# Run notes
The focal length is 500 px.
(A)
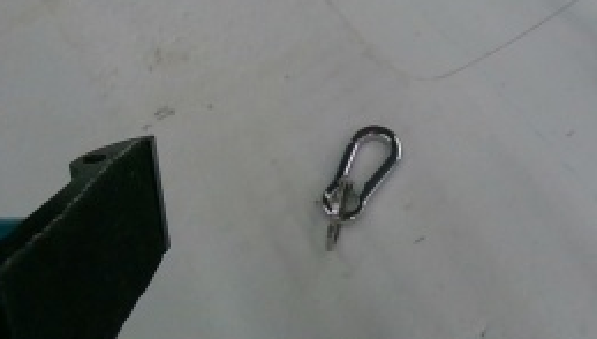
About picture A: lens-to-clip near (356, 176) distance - 21.6 cm.
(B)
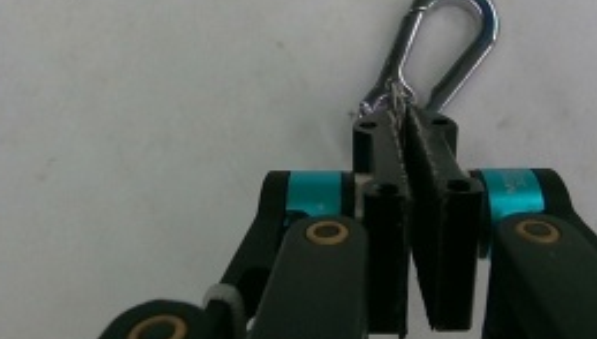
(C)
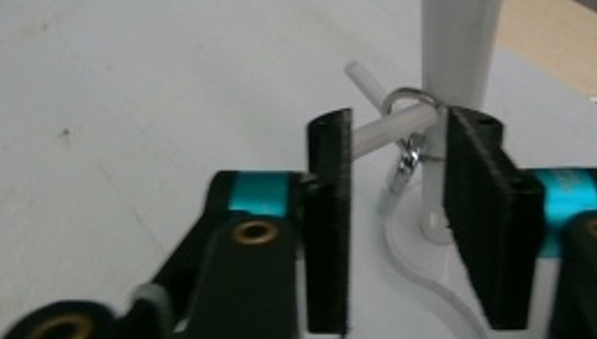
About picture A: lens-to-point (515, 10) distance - 24.7 cm.
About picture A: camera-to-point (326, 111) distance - 23.0 cm.
